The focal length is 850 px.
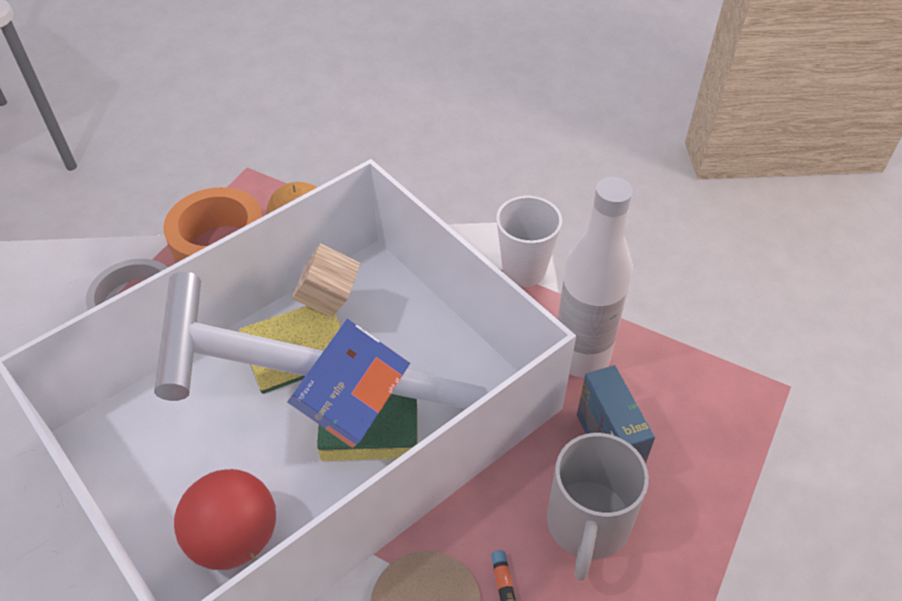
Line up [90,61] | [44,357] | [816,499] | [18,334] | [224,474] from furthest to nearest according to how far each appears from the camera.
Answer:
[90,61], [816,499], [18,334], [44,357], [224,474]

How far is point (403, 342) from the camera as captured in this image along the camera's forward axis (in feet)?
2.907

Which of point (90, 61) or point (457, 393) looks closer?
point (457, 393)

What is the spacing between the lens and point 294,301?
36.23 inches

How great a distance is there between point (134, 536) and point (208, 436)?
111mm

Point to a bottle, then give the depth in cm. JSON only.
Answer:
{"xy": [598, 279], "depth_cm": 75.0}

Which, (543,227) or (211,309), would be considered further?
(543,227)

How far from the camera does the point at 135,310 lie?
795mm

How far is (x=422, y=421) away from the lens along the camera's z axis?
2.711 feet

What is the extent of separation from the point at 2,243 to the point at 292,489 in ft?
1.583

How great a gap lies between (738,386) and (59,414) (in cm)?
66.1

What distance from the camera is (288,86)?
2.450 metres

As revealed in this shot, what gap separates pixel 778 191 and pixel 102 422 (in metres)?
1.828

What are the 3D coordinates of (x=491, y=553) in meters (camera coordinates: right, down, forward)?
(0.035, 0.218, 0.735)

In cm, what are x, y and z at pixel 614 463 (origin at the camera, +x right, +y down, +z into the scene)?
(14.2, 14.2, 74.6)

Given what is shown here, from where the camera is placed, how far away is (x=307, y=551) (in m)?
0.654

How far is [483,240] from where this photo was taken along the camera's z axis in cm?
98.1

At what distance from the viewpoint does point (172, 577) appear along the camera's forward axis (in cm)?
73.0

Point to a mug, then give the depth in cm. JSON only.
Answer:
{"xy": [597, 487], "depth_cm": 78.0}
